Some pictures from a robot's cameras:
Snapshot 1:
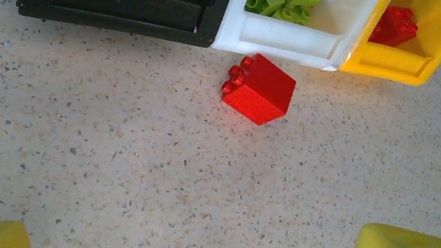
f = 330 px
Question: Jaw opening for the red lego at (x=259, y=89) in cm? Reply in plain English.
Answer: roughly 5.1 centimeters

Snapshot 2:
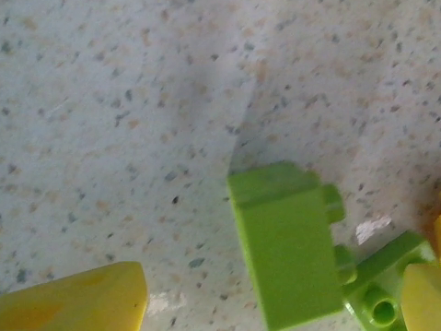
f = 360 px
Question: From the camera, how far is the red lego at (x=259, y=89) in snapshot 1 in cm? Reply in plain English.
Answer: 23.0 centimeters, roughly.

